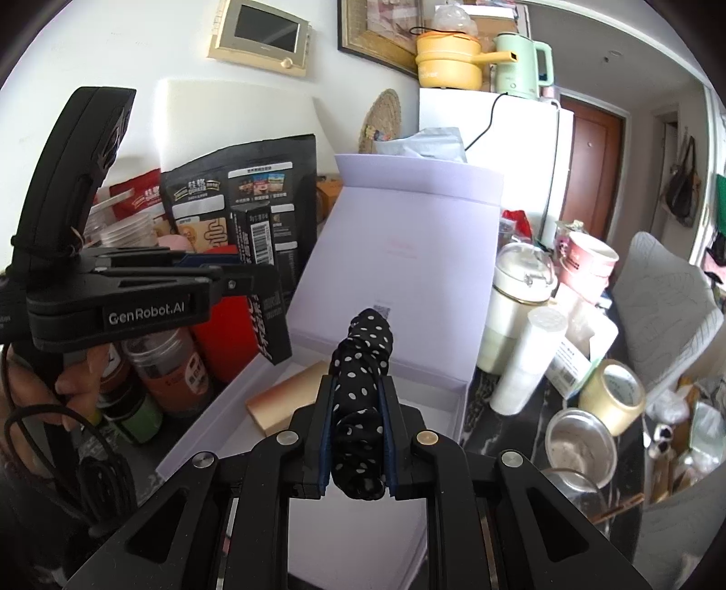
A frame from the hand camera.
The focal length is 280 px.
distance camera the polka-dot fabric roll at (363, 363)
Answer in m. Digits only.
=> 0.123
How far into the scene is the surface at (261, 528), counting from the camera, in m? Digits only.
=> 0.041
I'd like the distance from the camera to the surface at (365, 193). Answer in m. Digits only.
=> 0.365
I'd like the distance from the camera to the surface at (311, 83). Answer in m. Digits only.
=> 0.476
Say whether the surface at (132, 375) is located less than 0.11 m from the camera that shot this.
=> No
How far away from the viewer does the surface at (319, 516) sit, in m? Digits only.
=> 0.199
